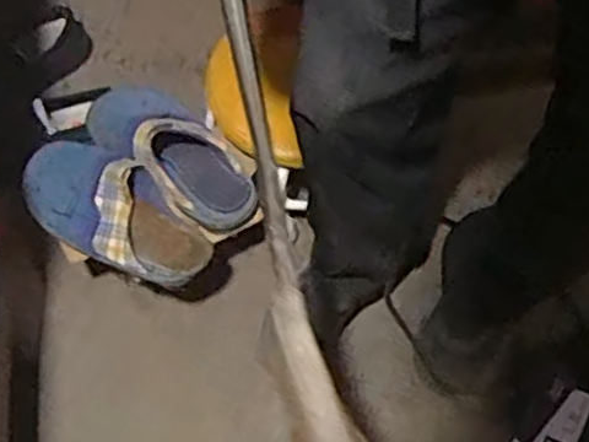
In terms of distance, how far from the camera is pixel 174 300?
114.9 cm

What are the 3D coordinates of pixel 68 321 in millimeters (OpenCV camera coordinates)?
(-318, 141, 1124)

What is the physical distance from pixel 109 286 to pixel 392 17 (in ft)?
2.227

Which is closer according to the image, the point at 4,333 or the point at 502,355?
the point at 4,333

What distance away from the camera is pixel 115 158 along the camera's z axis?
3.293 feet

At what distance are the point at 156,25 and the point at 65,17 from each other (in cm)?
17.1

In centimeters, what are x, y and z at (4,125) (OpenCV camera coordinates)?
(-46.3, -15.2, 128.7)

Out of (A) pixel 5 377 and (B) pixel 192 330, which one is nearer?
(A) pixel 5 377

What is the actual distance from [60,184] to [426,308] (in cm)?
52.8

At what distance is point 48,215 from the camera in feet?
3.251

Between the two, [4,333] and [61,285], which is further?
[61,285]

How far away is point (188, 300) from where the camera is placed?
1149 mm

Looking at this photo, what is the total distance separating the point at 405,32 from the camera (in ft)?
2.140

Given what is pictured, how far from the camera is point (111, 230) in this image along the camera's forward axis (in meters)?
0.991

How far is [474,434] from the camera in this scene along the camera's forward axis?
1.082m

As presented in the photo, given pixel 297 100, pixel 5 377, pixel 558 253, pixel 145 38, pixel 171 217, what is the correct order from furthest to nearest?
pixel 145 38 → pixel 558 253 → pixel 171 217 → pixel 5 377 → pixel 297 100

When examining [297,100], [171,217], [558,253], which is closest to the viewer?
[297,100]

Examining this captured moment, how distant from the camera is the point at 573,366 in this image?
3.511 ft

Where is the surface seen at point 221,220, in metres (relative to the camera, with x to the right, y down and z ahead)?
(-0.094, -0.001, 1.027)

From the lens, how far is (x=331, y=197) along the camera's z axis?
97.9cm

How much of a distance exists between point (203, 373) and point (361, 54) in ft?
1.827

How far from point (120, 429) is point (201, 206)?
322 millimetres

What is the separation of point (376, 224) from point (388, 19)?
1.369ft
